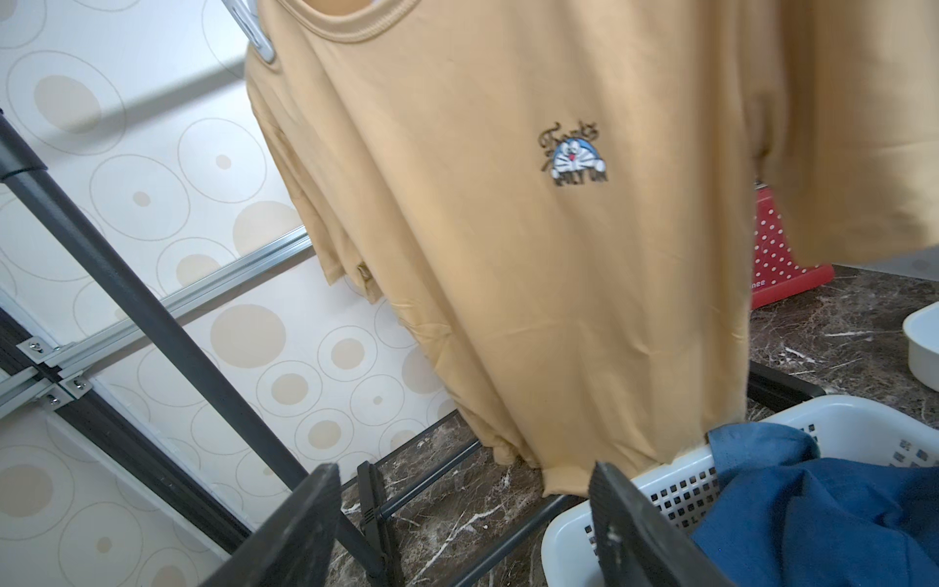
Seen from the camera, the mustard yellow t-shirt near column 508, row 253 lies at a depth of 315 mm.
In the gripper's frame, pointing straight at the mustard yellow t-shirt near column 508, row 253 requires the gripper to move down.
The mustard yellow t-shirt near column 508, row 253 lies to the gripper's right.
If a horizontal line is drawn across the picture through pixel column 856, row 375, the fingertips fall below it.
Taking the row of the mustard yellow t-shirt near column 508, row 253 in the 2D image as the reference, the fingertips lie below it.
